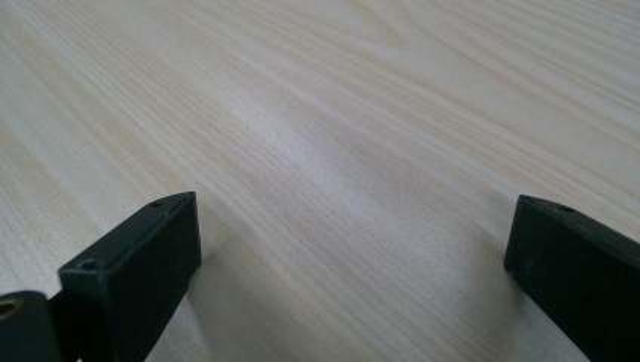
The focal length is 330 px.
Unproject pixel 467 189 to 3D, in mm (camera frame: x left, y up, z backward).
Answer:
(-49, -2, -109)

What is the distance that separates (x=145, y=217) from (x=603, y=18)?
19.7cm

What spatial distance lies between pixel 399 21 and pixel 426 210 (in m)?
0.091

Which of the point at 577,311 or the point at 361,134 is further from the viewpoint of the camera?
the point at 361,134

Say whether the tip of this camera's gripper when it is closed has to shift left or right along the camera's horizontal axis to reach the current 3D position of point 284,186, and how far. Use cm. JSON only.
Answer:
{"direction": "left", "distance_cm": 2.0}

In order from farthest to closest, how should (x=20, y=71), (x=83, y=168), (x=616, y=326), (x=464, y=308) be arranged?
(x=20, y=71), (x=83, y=168), (x=464, y=308), (x=616, y=326)

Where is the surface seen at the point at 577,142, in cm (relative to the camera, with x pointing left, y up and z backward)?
(-9.3, 1.4, -11.6)

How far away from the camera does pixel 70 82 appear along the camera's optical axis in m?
0.131

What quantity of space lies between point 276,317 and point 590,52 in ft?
0.533

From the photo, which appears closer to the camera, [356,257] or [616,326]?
[616,326]

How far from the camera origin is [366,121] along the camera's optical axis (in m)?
0.121

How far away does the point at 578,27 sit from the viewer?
0.143 metres

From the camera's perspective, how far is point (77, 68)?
0.135m

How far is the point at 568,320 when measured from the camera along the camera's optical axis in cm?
7.0

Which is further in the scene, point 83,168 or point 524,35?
point 524,35

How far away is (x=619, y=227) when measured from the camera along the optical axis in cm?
10.2

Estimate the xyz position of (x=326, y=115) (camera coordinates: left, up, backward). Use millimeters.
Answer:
(-3, 25, -123)

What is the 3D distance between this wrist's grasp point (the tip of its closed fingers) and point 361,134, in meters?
0.027

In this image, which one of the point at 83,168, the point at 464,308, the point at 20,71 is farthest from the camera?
the point at 20,71

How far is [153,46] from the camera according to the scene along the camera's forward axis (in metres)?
0.141

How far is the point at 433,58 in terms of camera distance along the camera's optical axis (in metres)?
0.136

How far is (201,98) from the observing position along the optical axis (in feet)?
0.416

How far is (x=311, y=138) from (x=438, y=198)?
4.8cm

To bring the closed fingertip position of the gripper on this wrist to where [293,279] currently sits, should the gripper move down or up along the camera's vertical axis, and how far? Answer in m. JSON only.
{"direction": "down", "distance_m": 0.020}

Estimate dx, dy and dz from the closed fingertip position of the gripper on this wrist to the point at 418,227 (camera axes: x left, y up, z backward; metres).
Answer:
(-0.022, -0.006, 0.009)

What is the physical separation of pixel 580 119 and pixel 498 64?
0.121 feet

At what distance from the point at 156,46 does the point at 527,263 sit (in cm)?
15.7
